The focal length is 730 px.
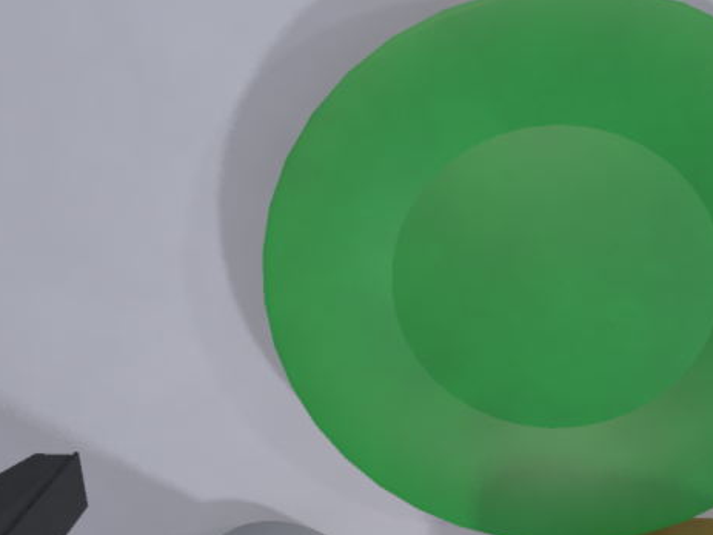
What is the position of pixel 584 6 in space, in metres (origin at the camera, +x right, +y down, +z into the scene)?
(0.075, -0.086, 0.234)

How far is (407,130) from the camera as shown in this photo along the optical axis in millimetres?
269

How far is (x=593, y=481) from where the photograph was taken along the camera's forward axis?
0.307 m

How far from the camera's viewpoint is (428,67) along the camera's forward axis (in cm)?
25.5

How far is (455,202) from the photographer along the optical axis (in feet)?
0.928

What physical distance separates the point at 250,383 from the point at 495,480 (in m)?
0.118

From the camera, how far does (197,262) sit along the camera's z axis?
32.1cm

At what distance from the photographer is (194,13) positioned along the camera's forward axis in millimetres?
282

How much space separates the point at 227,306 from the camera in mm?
326

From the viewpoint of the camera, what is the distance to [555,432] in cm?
31.1

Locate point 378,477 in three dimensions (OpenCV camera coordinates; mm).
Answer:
(10, 91, 321)

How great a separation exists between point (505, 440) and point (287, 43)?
18.7 cm
